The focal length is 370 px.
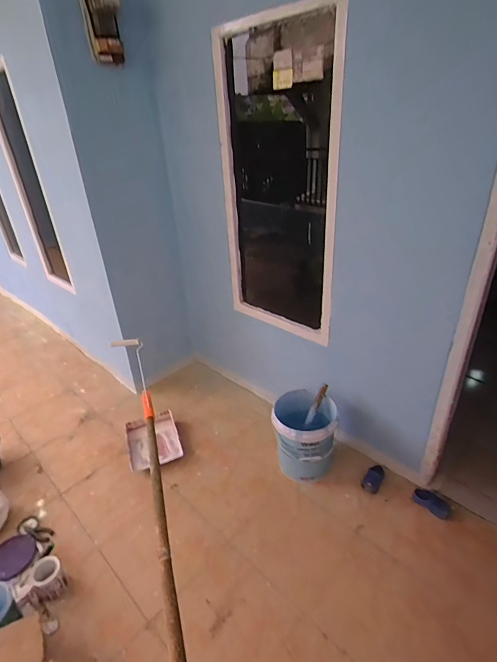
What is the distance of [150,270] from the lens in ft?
8.039

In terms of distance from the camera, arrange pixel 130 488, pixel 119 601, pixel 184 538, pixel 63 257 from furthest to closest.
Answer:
1. pixel 63 257
2. pixel 130 488
3. pixel 184 538
4. pixel 119 601

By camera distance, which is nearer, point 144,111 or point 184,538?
point 184,538

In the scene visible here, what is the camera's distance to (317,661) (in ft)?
3.978

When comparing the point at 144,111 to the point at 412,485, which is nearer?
the point at 412,485

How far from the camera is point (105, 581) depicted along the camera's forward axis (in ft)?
4.879

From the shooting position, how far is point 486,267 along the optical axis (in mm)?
1155

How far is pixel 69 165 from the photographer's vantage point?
6.096 ft

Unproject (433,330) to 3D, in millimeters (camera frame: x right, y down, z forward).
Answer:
(702, -3, 1384)

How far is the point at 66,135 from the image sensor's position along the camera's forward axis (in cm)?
175.4

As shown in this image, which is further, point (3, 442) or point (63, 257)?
point (63, 257)

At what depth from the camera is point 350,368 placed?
175.5 centimetres

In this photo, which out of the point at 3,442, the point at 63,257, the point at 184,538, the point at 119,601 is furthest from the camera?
the point at 63,257

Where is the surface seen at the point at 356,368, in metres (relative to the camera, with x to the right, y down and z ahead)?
(0.514, 0.178, 1.739)

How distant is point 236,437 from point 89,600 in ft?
3.105

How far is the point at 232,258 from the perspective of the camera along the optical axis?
6.731 ft

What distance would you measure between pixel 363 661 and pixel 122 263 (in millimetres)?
2320

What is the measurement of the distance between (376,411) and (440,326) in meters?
0.604

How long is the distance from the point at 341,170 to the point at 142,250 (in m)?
1.367

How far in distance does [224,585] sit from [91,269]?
1788 mm

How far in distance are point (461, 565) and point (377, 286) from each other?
3.796 feet

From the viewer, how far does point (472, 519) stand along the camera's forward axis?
1.589 m

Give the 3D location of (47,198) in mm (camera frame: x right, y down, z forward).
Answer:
(-1241, -819, 2259)
